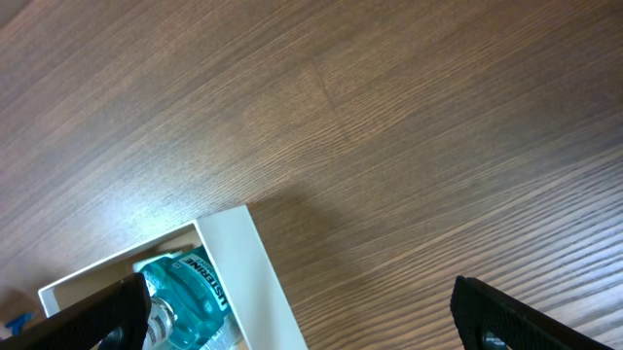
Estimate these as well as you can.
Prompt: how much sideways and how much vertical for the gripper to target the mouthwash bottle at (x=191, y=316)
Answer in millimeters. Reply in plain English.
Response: For a straight-on approach to the mouthwash bottle at (x=191, y=316), shift the end effector 87 mm left and 121 mm down.

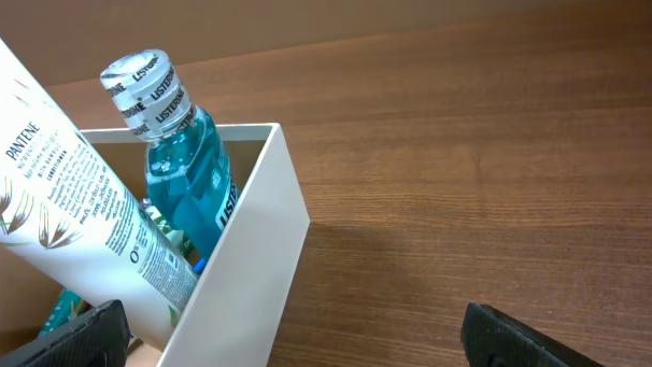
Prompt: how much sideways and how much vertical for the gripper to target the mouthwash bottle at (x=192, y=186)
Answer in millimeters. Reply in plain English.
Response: For a straight-on approach to the mouthwash bottle at (x=192, y=186), shift the end effector 55 mm left and 3 mm up.

